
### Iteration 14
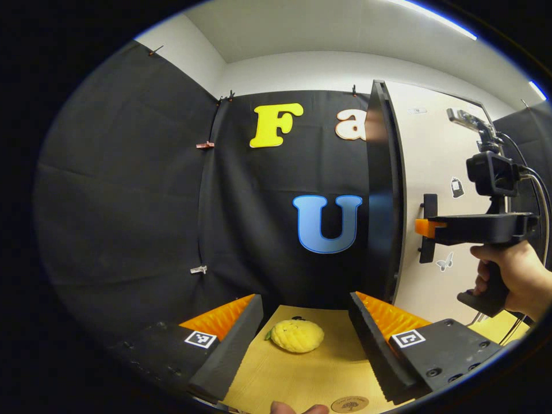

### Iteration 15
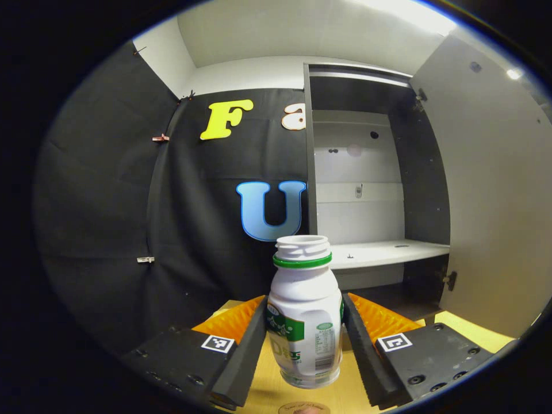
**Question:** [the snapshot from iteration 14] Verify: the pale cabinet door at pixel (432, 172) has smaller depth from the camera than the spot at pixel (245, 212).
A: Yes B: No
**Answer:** A: Yes

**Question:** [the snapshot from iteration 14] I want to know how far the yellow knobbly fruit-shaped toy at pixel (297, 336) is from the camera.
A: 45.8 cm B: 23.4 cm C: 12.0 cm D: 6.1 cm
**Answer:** A: 45.8 cm

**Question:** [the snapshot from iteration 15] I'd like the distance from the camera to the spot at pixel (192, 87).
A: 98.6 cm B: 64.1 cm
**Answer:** A: 98.6 cm

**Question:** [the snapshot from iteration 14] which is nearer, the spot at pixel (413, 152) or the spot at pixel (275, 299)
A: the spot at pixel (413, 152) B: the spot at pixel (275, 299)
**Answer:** A: the spot at pixel (413, 152)

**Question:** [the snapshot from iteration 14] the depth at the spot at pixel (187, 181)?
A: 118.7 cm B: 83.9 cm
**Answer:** B: 83.9 cm

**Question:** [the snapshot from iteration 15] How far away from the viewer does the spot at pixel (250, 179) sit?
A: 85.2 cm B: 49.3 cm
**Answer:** A: 85.2 cm

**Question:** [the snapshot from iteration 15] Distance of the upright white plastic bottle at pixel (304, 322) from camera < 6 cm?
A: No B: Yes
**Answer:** A: No

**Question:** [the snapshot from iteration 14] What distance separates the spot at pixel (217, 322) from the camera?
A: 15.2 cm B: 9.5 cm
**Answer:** B: 9.5 cm

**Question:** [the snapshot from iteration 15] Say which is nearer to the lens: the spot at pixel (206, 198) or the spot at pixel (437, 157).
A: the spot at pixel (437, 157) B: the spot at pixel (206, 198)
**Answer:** A: the spot at pixel (437, 157)

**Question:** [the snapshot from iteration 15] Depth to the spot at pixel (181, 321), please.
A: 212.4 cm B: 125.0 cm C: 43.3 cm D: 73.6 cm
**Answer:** D: 73.6 cm

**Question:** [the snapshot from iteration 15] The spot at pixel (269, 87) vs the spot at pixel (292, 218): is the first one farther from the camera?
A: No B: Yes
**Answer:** B: Yes

